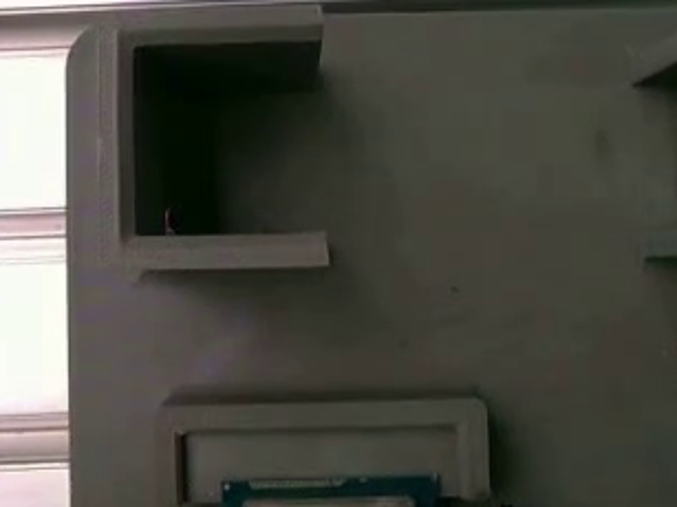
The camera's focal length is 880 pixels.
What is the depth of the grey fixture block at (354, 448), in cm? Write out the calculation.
Real span: about 5.7 cm
Edges: (160, 453), (488, 446)
Span in pixels = sqrt((488 - 160)^2 + (453 - 446)^2) = 328 px
Depth = focal length * real span / span in pixels = 880 * 5.7 / 328 = 15.3 cm
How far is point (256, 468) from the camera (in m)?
0.153
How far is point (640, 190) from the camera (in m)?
0.165
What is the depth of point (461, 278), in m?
0.164
